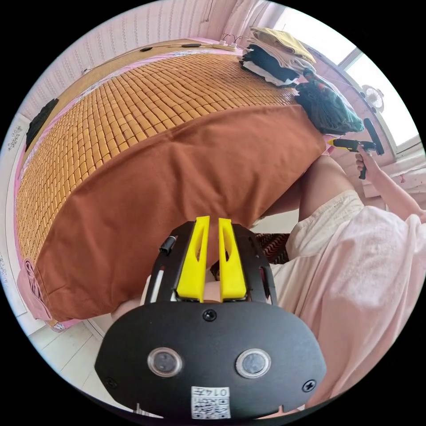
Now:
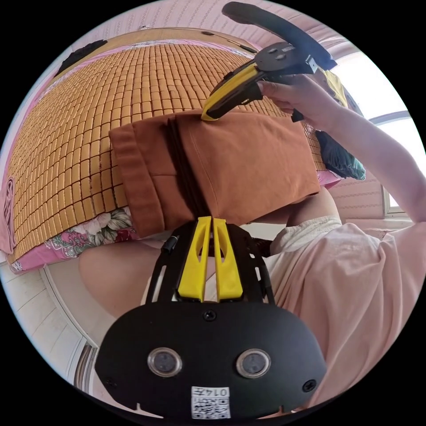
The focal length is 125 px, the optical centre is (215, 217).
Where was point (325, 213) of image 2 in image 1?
[337, 189]
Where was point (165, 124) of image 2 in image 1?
moved
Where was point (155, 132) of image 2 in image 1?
moved
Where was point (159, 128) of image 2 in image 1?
moved
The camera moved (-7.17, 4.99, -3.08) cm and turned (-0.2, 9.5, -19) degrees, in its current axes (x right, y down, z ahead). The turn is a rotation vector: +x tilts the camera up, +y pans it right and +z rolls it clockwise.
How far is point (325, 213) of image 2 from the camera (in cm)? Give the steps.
In image 1: (337, 189)
Lens distortion: too large to triangulate
Estimated depth ≈ 35.9 cm
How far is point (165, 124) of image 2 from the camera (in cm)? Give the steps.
In image 1: it moved, so can't triangulate
Estimated depth ≈ 16.0 cm
